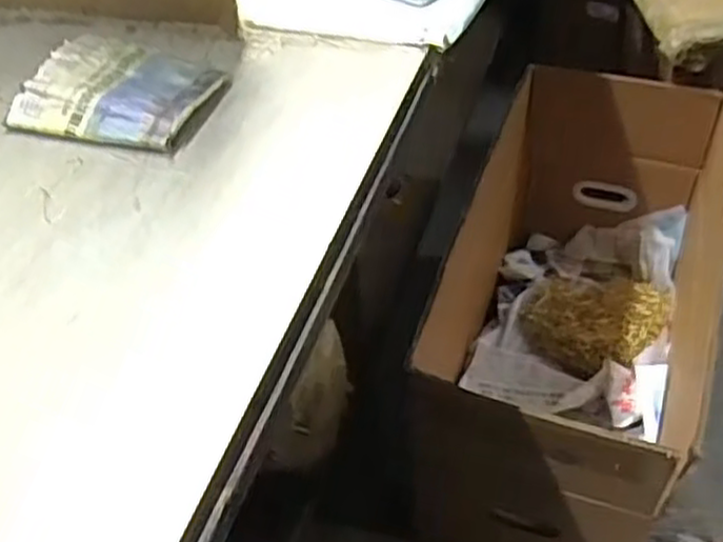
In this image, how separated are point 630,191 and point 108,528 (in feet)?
3.784

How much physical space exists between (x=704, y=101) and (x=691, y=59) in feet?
0.215

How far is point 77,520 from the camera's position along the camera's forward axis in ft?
1.212

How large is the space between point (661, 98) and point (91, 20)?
33.05 inches

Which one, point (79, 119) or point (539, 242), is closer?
point (79, 119)

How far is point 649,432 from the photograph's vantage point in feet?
3.328

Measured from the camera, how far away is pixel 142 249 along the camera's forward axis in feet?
1.634

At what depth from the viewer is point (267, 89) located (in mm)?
611

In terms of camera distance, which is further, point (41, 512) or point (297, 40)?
point (297, 40)

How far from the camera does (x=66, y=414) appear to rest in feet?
1.339

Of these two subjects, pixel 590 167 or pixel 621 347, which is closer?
pixel 621 347

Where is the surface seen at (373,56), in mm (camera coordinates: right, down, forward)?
(10, -178, 635)

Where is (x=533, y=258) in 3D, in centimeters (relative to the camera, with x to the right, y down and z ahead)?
(30.7, -2.3, 136.6)

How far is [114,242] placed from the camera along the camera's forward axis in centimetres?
50.4

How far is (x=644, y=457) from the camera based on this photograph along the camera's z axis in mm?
718

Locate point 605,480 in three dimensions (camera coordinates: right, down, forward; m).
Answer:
(0.250, 0.214, 0.783)

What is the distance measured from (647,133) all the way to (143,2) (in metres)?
0.819

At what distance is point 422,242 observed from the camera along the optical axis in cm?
148.4

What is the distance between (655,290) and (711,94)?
327 mm

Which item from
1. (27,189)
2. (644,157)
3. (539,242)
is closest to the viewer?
(27,189)

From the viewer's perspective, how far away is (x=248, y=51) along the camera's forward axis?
65.1 centimetres

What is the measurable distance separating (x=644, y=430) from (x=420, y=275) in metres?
0.550

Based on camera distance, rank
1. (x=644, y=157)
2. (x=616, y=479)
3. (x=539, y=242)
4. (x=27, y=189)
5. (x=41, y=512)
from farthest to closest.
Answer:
1. (x=539, y=242)
2. (x=644, y=157)
3. (x=616, y=479)
4. (x=27, y=189)
5. (x=41, y=512)
